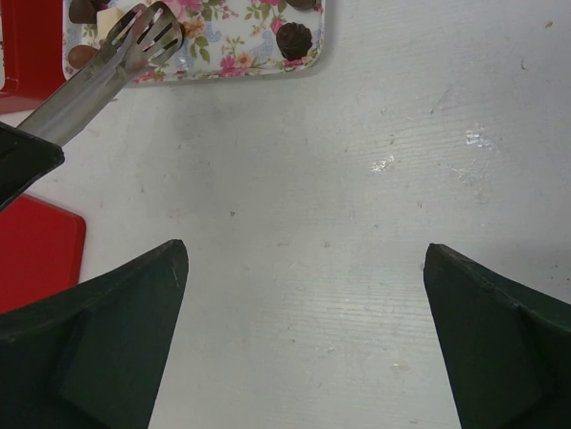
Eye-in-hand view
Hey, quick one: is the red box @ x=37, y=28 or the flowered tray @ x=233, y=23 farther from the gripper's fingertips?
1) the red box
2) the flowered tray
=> 1)
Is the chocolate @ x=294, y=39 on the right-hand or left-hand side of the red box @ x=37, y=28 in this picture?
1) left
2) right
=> 2)
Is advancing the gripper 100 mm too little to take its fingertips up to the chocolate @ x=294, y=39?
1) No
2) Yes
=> 2)
